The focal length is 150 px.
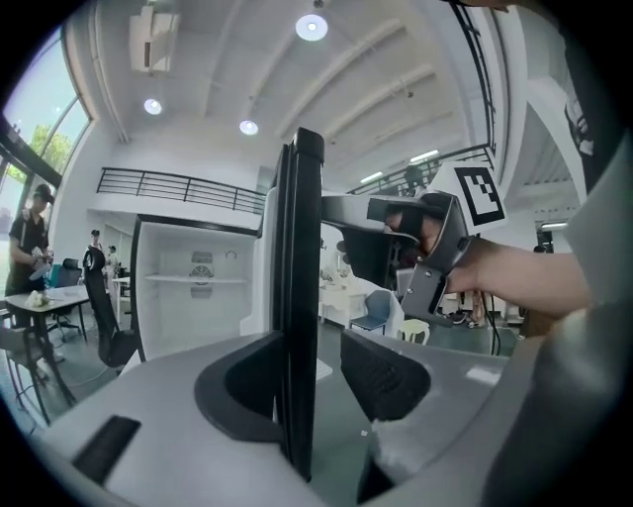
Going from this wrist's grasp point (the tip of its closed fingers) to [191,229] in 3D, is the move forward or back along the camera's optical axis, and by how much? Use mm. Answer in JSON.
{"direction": "forward", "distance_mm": 276}

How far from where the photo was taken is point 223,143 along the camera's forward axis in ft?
12.28

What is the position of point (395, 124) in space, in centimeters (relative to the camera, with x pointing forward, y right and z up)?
(367.4, 264.3, 432.9)

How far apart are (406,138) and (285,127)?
4267 mm

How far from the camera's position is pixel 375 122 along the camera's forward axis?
3.79m

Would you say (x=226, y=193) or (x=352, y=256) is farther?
(x=226, y=193)

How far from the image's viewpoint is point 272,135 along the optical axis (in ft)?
15.15

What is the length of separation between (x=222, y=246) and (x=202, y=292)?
0.717ft

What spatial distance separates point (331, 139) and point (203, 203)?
485.2 cm

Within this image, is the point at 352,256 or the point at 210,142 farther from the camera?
the point at 210,142

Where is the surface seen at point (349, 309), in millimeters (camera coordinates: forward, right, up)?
(2095, 502, -806)

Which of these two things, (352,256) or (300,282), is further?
(352,256)

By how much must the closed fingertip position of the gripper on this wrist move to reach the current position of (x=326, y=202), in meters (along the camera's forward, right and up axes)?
(0.023, 0.003, 0.101)

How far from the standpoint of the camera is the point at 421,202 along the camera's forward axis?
0.10 meters

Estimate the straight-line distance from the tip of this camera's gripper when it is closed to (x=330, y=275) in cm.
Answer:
259.9

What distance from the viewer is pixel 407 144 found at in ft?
13.74

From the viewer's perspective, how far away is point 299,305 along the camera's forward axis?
94mm

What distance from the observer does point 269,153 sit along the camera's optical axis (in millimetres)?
4760

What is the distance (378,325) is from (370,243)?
198.7cm

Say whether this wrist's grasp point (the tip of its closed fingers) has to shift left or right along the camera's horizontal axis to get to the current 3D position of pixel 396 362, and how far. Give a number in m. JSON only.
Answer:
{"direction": "right", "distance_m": 0.029}

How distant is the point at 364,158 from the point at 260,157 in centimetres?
406.5

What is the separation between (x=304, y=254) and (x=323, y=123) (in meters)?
6.01

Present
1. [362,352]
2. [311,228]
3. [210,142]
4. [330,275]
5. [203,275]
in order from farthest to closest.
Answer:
[210,142] > [330,275] > [203,275] > [311,228] > [362,352]

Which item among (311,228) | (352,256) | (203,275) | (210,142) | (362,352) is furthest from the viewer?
(210,142)

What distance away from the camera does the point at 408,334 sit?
60.27 inches

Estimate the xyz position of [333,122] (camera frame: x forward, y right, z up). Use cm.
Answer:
(403.4, 61.7, 444.2)

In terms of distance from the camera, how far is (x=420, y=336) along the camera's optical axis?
155.8 centimetres
